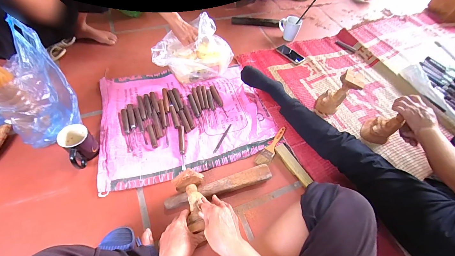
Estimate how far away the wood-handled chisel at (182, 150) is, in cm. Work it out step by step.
Edge pixels: (181, 125), (183, 170)
Real size ~ 15.5 cm
Size in pixels = sqrt((183 - 181)**2 + (170 - 125)**2) = 45 px
Focal length ~ 210 px
Depth = focal length * real size / size in pixels = 210 * 15.5 / 45 = 72.3 cm
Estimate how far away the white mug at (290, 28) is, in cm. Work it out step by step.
Edge pixels: (290, 15), (290, 41)
Real size ~ 14.3 cm
Size in pixels = 41 - 15 = 26 px
Depth = focal length * real size / size in pixels = 210 * 14.3 / 26 = 115.5 cm
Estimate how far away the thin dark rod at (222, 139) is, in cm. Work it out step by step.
Edge pixels: (231, 124), (213, 153)
Real size ~ 12.5 cm
Size in pixels = sqrt((231 - 213)**2 + (153 - 124)**2) = 34 px
Depth = focal length * real size / size in pixels = 210 * 12.5 / 34 = 77.2 cm
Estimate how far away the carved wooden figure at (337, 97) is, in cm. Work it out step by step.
Edge pixels: (317, 114), (361, 73)
Real size ~ 23.4 cm
Size in pixels = sqrt((361 - 317)**2 + (114 - 73)**2) = 60 px
Depth = focal length * real size / size in pixels = 210 * 23.4 / 60 = 81.9 cm
